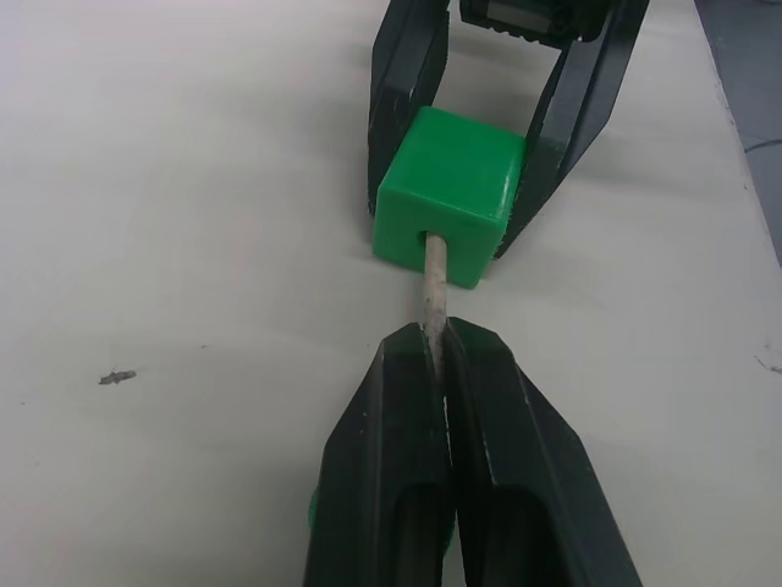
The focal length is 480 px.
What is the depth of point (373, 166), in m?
0.126
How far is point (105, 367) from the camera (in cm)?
11.1
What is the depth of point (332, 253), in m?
0.131
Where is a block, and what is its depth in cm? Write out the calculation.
Pixel: (449, 184)
Endpoints: (385, 176), (508, 217)
Span in pixels = √((508 − 385)² + (217 − 176)²) = 130 px
Real span ≈ 3.0 cm
Depth = focal length × real span ÷ span in pixels = 480 × 3.0 ÷ 130 = 11.1 cm
